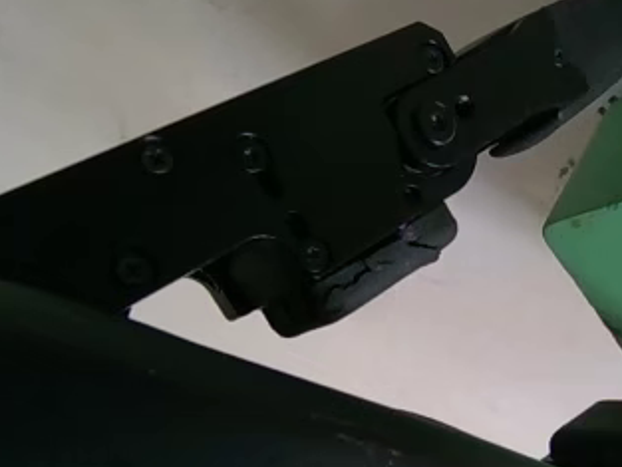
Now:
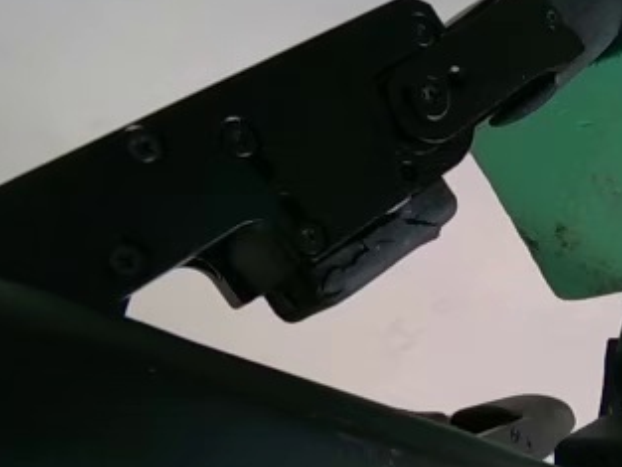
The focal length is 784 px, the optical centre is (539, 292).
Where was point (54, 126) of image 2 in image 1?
hidden
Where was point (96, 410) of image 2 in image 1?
on the gripper
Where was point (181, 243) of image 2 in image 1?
on the gripper
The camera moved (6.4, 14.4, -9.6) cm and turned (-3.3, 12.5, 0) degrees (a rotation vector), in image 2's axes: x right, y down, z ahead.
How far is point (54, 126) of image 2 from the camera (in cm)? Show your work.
In image 1: hidden, so can't triangulate
Estimated depth ≈ 45.5 cm
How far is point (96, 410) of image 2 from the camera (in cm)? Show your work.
In image 1: it moves with the camera, so can't triangulate
Estimated depth ≈ 5.2 cm
